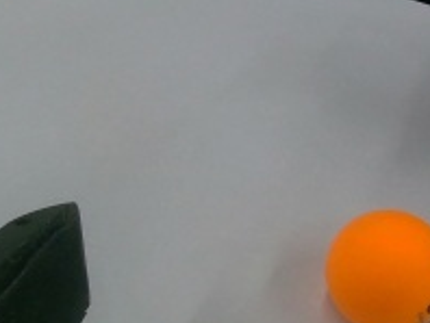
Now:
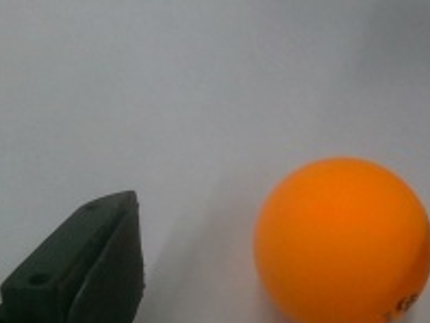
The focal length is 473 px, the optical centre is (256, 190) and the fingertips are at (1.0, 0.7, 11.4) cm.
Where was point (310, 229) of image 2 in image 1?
[369, 253]
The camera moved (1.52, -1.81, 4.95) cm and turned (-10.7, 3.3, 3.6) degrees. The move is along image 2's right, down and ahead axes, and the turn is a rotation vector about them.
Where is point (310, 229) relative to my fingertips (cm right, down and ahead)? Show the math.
Match in image 1: (369, 253)
Lens distortion: small
Without the rotation = (369, 253) rotated by (10.7, -3.3, -3.6) degrees = (341, 158)
Parallax in y = 158 - 229 = -71 px
Pixels from centre = 158 - 190 = -32 px
Depth = (focal length * move down - pixels from centre * move ahead) / parallax = (473 * (-1.81) - (-32) * 4.95) / (-71) = (-856.13 - (-158.4)) / (-71) = -697.73 / (-71) = 9.8 cm
Right of the camera = (x - centre x) * depth / focal length = (310 - 256) * 9.8 / 473 = 1.1 cm
Down from the camera = (y - centre y) * depth / focal length = (229 - 190) * 9.8 / 473 = 0.8 cm
Offset = (right, down, depth) - fingertips = (1.1, 0.8, 9.8) - (1.0, 0.7, 11.4) = (0.1, 0.1, -1.6) cm
Is that point where the fingertips would close? yes
